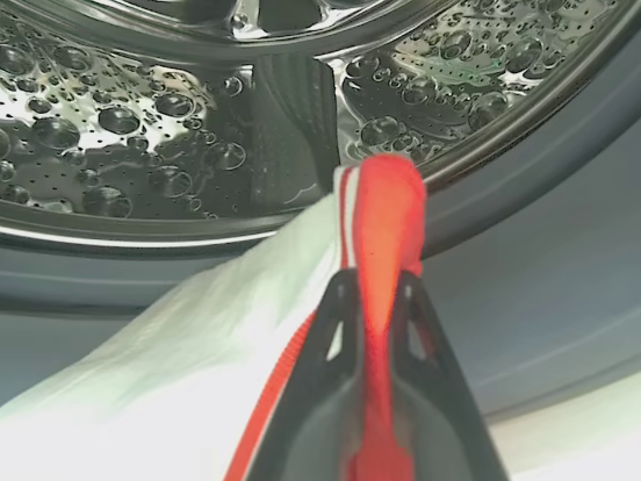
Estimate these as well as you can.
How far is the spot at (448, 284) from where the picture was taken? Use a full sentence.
The spot at (448, 284) is at a depth of 6.9 inches.
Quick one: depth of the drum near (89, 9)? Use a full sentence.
The drum near (89, 9) lies at roughly 17.1 inches from the camera.
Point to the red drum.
The camera can't see the red drum from here.
